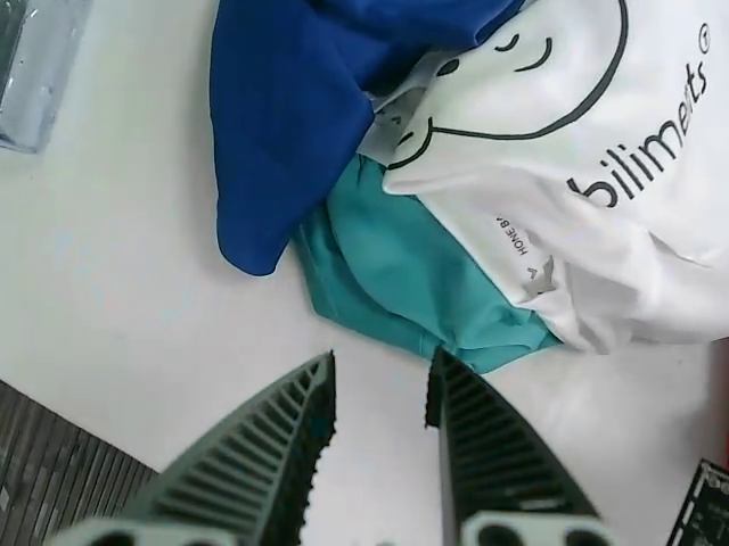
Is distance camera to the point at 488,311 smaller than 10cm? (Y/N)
N
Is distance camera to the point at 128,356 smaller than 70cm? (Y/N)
Y
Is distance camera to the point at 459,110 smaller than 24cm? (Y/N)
Y
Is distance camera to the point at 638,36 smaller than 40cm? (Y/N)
Y
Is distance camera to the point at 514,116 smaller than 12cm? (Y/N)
N
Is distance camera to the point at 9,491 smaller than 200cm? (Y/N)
Y
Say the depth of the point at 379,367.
28.8cm
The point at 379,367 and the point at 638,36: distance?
19.5cm
